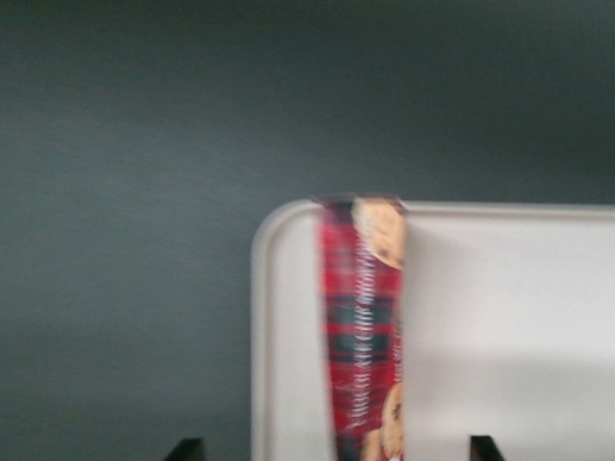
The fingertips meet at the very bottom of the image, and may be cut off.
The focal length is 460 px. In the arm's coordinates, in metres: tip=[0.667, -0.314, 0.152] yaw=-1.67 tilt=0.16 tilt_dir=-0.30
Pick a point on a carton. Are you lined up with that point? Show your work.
Carton: pixel (362, 356)
Where the gripper would land: (338, 407)
Offset right in the image ≈ 0.011 m
Offset up in the image ≈ 0.023 m
Image right, in the arm's axes = (cos(yaw), sin(yaw)) = (cos(-1.67), sin(-1.67)) = (-0.099, -0.995)
Image up, in the arm's axes = (-sin(yaw), cos(yaw)) = (0.995, -0.099)
Move = offset right · image right + offset up · image up = 0.011 · (-0.099, -0.995) + 0.023 · (0.995, -0.099) = (0.022, -0.013) m
Target = tip + move = (0.667, -0.314) + (0.022, -0.013) = (0.689, -0.327) m
Distance to move = √(0.022² + (-0.013)²) = 0.026 m
Lined up (within 0.02 m)? 0.026 ≥ 0.02, so no
